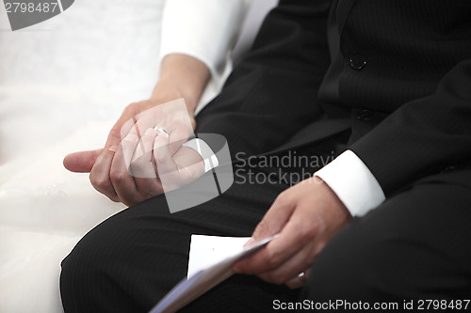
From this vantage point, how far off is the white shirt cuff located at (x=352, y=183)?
0.952 metres from the camera.
